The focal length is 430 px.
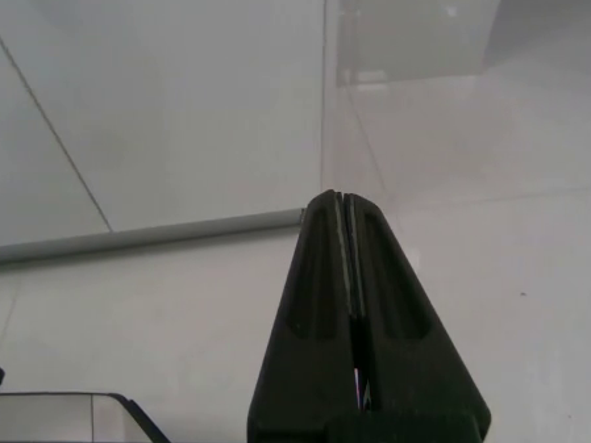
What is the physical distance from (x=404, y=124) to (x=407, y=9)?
32.6 centimetres

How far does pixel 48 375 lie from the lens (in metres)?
0.751

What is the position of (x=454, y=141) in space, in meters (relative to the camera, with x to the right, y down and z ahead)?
(0.402, -0.201, 1.066)

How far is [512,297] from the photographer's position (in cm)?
79.4

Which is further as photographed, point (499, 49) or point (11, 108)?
point (499, 49)

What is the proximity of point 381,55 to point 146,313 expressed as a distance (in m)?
0.951

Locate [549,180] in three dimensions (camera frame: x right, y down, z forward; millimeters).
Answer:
(590, -94, 972)

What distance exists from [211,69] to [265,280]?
1.376 feet

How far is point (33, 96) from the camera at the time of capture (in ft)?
1.903

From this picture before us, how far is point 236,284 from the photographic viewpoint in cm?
84.2

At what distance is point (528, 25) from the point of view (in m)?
1.402

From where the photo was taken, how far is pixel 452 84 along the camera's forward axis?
1.214 metres

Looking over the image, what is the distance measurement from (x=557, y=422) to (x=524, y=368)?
0.294ft

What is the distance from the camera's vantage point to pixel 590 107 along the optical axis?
1.134 m

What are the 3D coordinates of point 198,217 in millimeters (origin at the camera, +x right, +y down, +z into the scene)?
(-182, -7, 817)

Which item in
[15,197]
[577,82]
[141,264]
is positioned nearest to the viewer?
[15,197]

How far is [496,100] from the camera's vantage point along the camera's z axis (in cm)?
116.4

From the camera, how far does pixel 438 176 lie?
0.995 meters

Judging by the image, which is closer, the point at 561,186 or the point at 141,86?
the point at 141,86

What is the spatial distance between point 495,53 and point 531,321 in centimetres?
91.1

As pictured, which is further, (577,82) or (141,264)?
(577,82)

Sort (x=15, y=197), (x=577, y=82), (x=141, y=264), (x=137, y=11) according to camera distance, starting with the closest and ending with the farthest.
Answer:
(x=137, y=11) → (x=15, y=197) → (x=141, y=264) → (x=577, y=82)

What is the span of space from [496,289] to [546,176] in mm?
358
